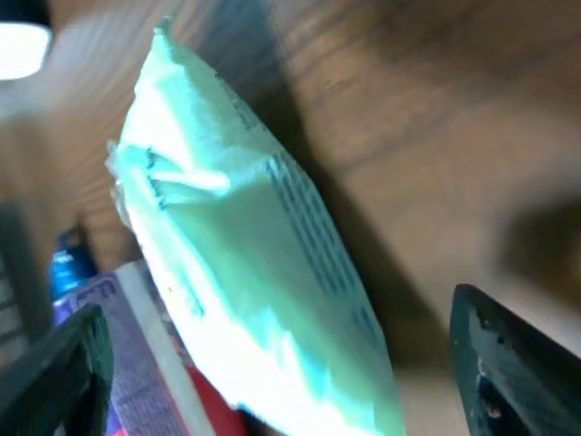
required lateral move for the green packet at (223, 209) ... left
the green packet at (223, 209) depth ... 4.9 inches
